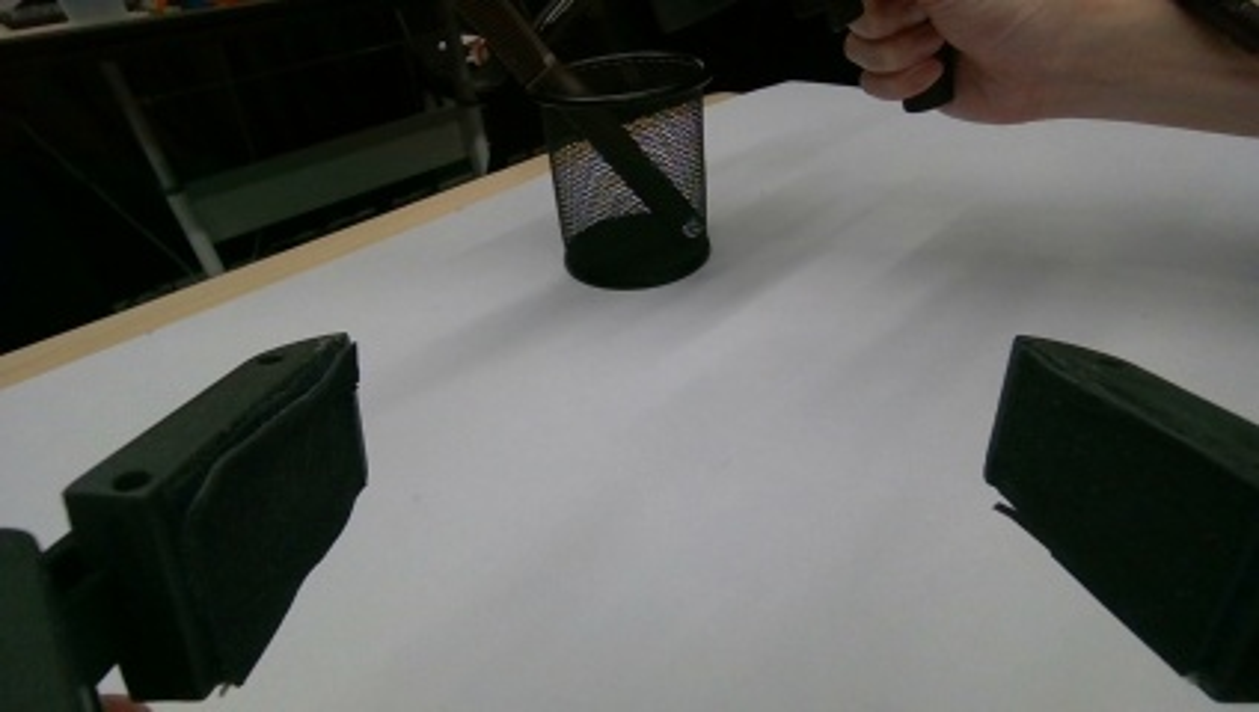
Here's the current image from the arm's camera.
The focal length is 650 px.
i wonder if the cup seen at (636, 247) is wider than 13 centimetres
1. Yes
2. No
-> 2
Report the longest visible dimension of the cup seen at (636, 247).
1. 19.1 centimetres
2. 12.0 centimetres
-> 2
